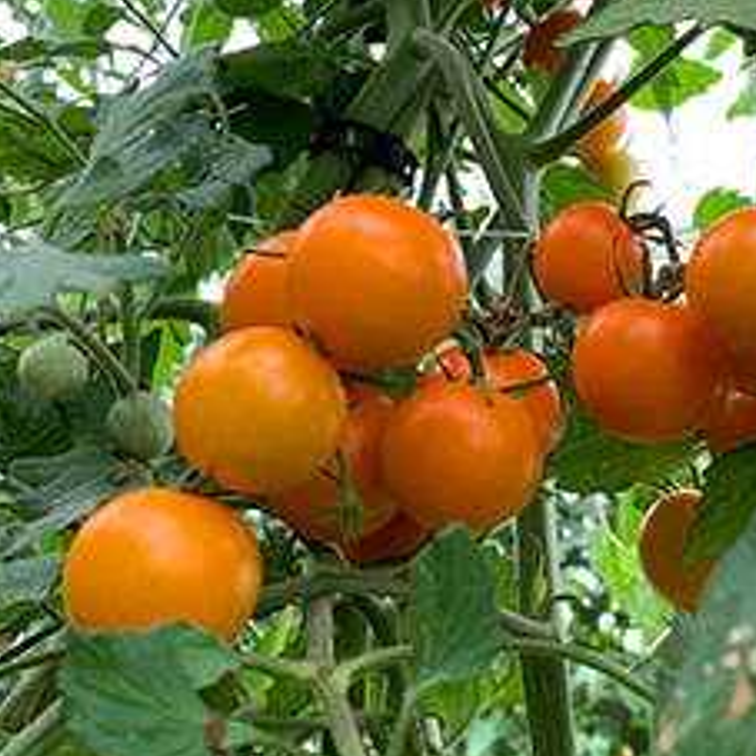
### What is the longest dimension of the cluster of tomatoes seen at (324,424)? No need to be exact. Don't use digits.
Eighty-five millimetres

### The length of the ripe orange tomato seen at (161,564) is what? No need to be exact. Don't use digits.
Twenty-nine millimetres

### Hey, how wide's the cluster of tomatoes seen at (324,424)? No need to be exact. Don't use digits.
Fifty-three millimetres

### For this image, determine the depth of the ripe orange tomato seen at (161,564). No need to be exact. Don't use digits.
Three hundred seventy-four millimetres

